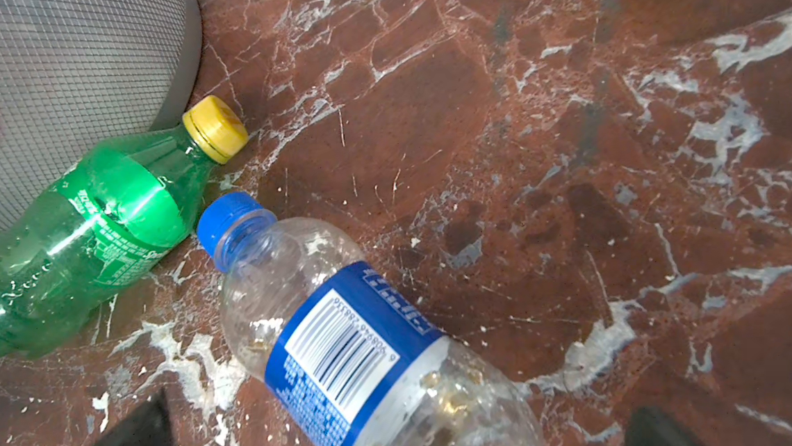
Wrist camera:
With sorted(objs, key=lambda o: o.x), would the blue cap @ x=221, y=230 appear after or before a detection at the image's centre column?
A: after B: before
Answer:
B
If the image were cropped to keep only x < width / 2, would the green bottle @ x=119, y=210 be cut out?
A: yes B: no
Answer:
B
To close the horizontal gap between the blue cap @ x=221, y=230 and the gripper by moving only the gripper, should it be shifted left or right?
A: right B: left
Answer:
B
